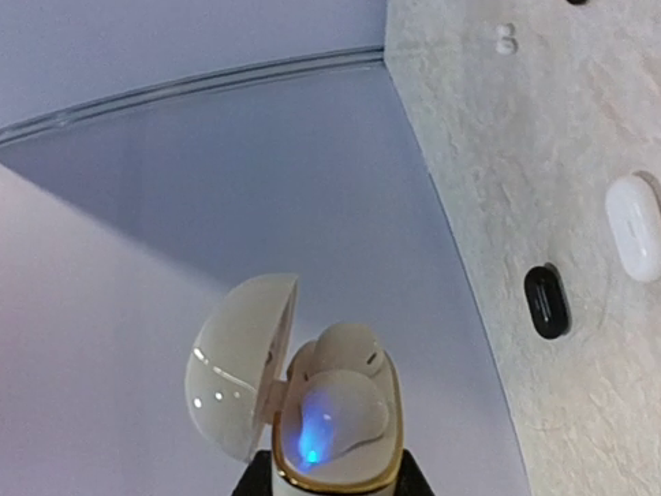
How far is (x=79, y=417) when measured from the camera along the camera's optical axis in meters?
0.58

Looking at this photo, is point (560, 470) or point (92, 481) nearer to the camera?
point (560, 470)

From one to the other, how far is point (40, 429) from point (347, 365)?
69.2 centimetres

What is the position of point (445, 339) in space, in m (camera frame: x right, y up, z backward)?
(0.159, -0.127, -0.621)

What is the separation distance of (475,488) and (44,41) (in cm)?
99.9

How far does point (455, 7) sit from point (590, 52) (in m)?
0.24

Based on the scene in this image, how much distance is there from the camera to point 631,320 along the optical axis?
279 mm

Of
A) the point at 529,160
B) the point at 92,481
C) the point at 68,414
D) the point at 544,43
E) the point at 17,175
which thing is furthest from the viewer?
the point at 17,175

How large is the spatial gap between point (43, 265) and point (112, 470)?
36.8cm

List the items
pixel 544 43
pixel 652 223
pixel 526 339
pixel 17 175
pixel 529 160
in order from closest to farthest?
pixel 652 223 → pixel 544 43 → pixel 529 160 → pixel 526 339 → pixel 17 175

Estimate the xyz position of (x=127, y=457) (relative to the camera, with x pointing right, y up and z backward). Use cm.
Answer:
(-27.7, -28.9, -55.4)

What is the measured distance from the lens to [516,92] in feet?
1.26

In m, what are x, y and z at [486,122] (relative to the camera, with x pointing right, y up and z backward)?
(0.166, 0.132, -0.461)

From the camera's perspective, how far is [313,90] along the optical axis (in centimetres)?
85.4

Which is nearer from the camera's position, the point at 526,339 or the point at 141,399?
the point at 526,339

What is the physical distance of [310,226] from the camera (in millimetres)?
712

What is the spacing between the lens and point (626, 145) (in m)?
0.26

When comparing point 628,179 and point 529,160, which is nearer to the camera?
point 628,179

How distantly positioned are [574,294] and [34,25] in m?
0.90

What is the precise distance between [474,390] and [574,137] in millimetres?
387

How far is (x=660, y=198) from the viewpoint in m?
0.23

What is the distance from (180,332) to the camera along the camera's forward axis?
2.092 feet

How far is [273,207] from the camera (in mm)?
731
